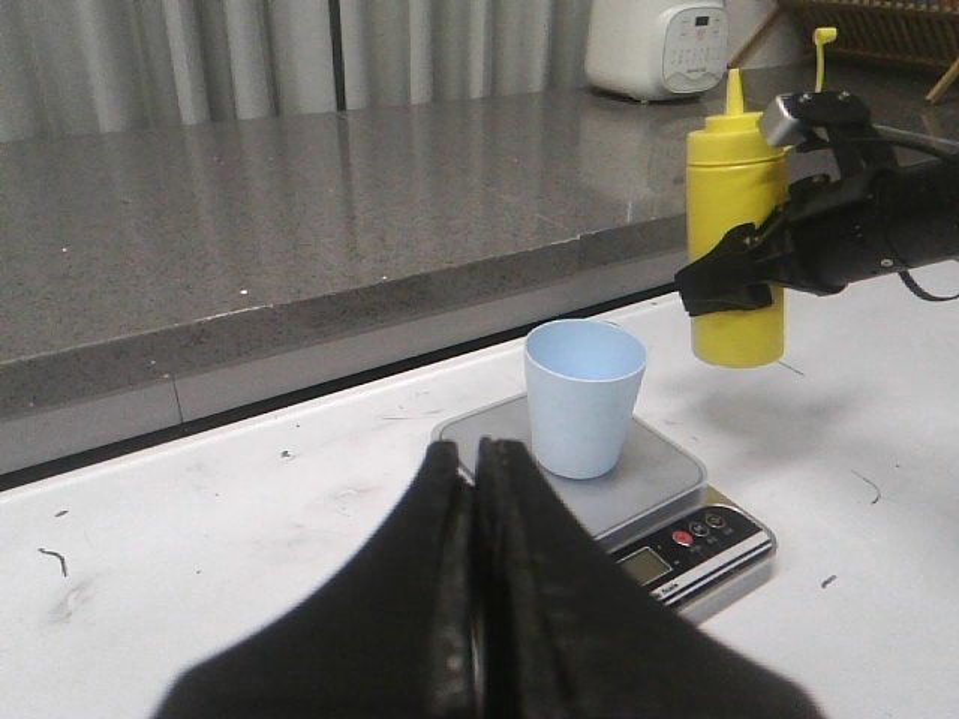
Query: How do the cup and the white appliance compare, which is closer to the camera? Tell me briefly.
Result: The cup.
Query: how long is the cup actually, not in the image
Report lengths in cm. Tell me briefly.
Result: About 10.2 centimetres, I think.
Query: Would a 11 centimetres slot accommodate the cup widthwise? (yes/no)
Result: Yes
